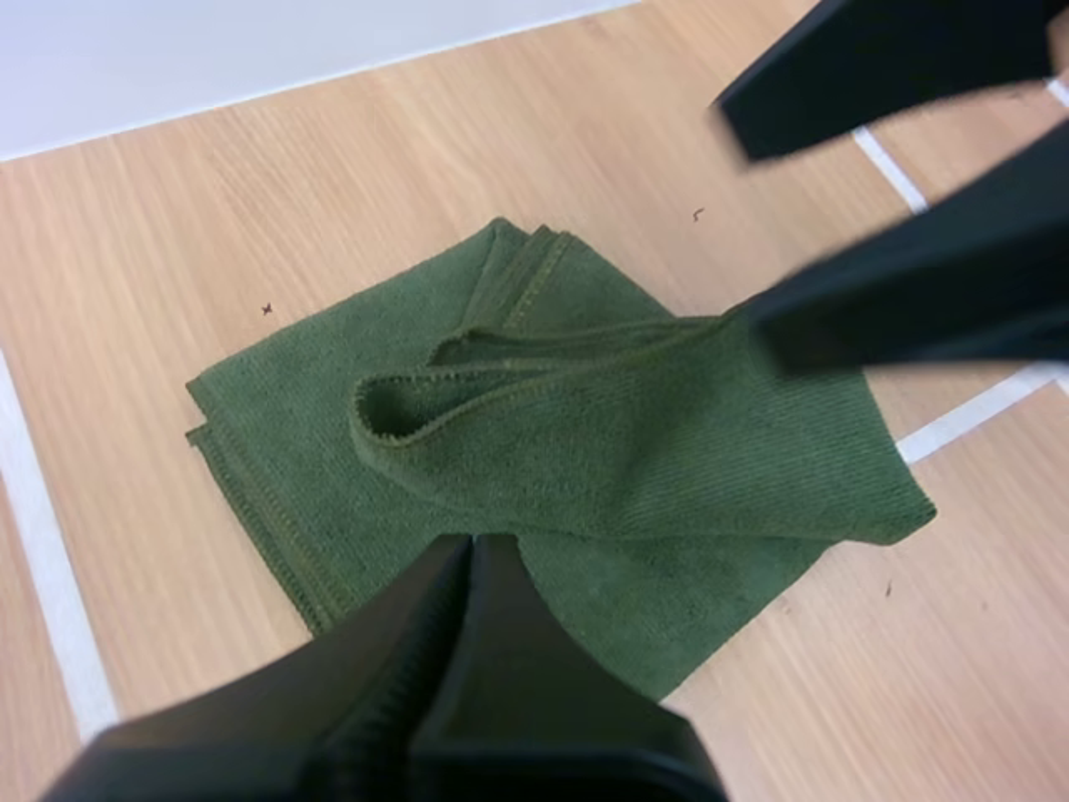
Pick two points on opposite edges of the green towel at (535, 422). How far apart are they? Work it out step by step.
Physical span ~ 20.4 cm
Opposite edges: (433, 258), (689, 671)
Span in pixels = sqrt((689 - 433)**2 + (671 - 258)**2) = 486 px
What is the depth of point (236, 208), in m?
0.297
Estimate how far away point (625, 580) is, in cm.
25.3
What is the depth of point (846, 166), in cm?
36.7
